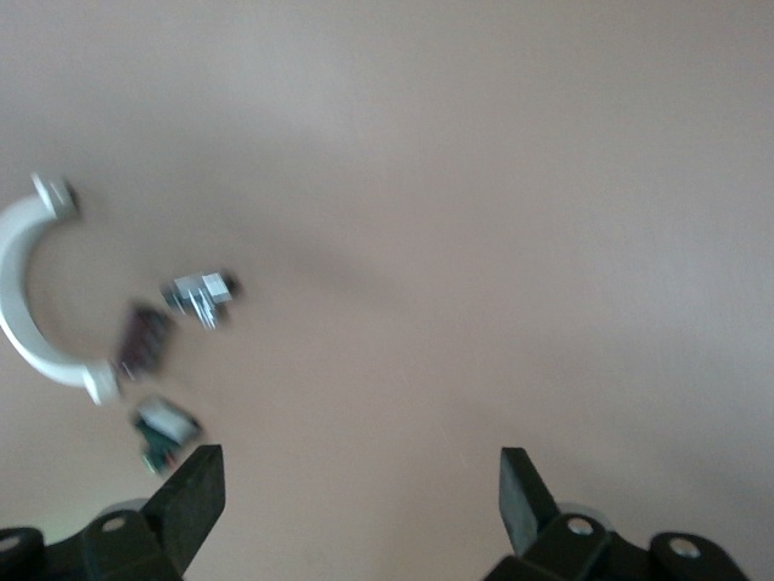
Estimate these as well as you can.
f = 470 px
Question: At what distance from the camera does the white curved clamp at (28, 218) appear?
Answer: 42.4 cm.

Question: Lateral offset, tool tip to the white curved clamp at (28, 218)?
Answer: Left: 32.1 cm.

